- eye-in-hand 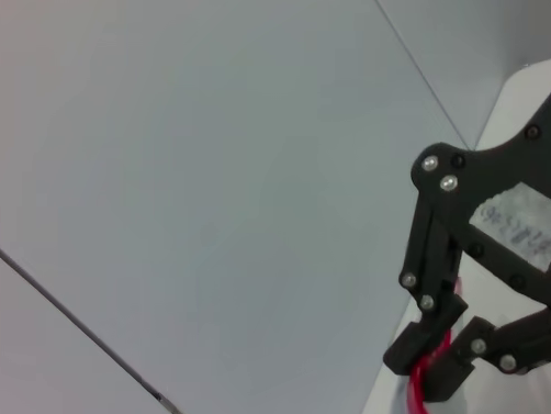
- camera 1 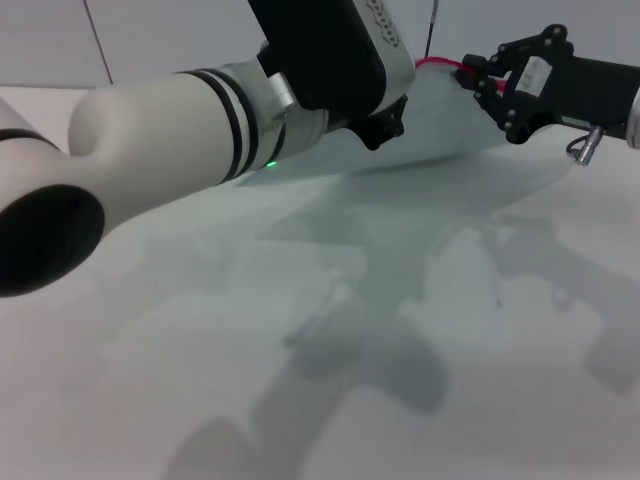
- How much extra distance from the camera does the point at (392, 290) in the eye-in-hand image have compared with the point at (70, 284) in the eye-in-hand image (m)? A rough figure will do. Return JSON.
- {"result_m": 0.23}
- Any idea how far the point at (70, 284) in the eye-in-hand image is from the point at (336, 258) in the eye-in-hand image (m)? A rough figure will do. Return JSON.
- {"result_m": 0.25}
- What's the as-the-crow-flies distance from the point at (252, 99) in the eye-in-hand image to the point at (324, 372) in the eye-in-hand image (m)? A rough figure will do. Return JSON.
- {"result_m": 0.22}
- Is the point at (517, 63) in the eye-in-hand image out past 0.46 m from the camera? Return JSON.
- {"result": true}
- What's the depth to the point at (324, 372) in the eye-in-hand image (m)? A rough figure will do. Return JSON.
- {"result_m": 0.53}
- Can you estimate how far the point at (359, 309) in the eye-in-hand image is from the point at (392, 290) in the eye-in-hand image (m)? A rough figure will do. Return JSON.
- {"result_m": 0.05}
